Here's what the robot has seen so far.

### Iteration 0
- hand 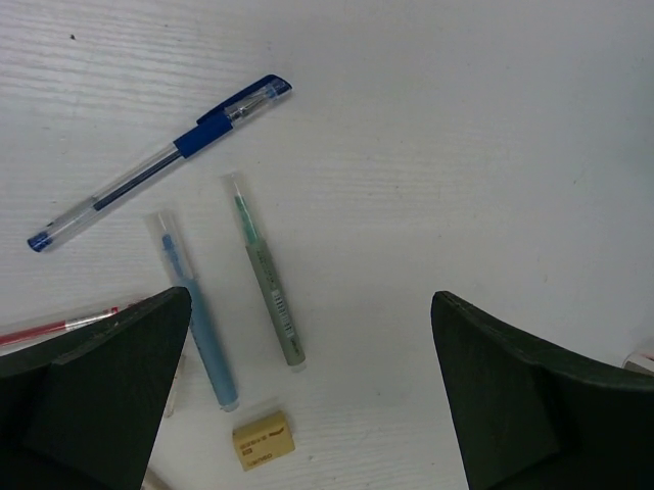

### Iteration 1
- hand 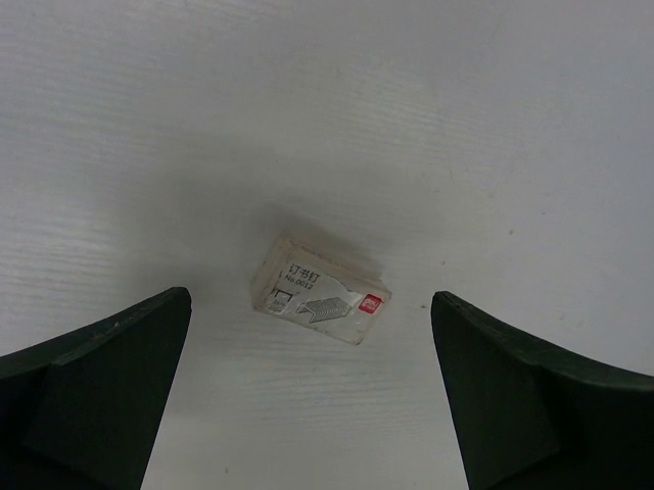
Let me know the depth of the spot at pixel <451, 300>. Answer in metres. 0.129 metres
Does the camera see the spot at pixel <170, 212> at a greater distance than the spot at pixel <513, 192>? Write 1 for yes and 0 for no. 0
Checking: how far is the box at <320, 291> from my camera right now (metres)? 0.165 metres
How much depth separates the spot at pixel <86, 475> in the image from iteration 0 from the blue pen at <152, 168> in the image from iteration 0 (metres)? 0.111 metres
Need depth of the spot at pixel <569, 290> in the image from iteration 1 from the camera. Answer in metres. 0.229 metres
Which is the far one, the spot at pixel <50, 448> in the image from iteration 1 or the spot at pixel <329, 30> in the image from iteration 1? The spot at pixel <329, 30> in the image from iteration 1
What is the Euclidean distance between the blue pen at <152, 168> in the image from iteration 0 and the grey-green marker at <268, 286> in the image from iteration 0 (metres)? 0.084 metres
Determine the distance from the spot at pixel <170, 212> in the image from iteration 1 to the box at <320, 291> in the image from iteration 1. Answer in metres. 0.066 metres
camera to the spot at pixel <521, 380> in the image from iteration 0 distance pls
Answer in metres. 0.081 metres
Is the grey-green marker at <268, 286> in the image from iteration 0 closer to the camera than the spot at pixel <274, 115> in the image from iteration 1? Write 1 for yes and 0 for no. 0
